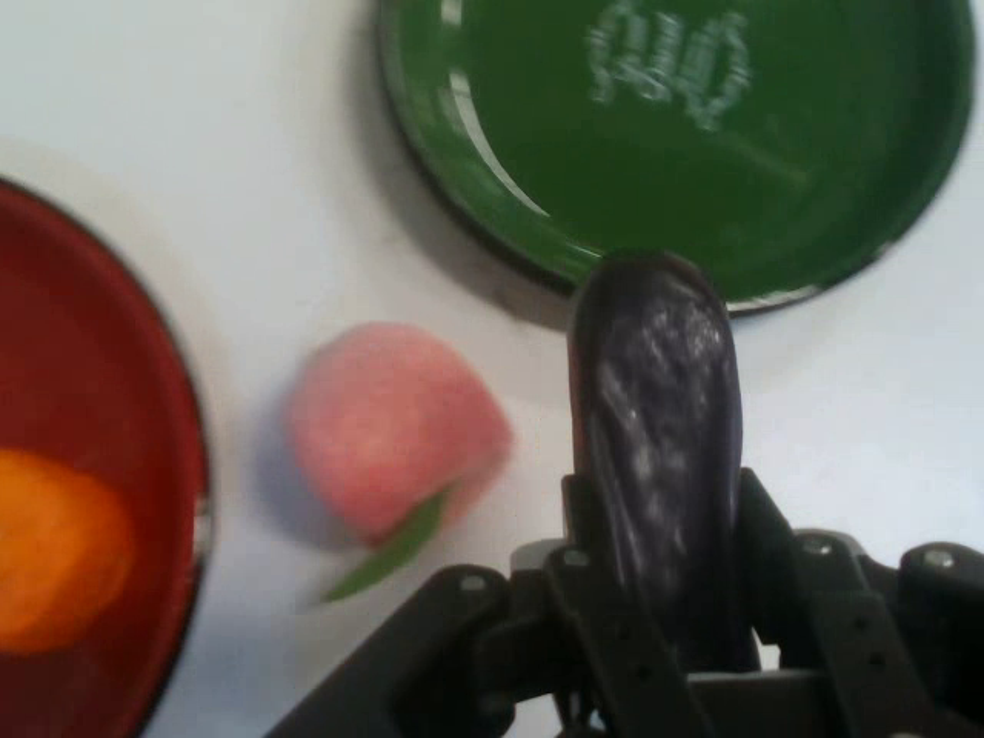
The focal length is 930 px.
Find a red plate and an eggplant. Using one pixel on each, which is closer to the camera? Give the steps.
Red plate: at (77, 339), depth ≈ 32.1 cm
Eggplant: at (660, 432), depth ≈ 16.6 cm
Depths: 16.6 < 32.1
Closer: eggplant
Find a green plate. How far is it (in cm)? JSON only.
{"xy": [675, 137], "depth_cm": 34.6}
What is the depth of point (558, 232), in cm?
33.3
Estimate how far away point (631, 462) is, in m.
0.164
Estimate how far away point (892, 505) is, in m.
0.333
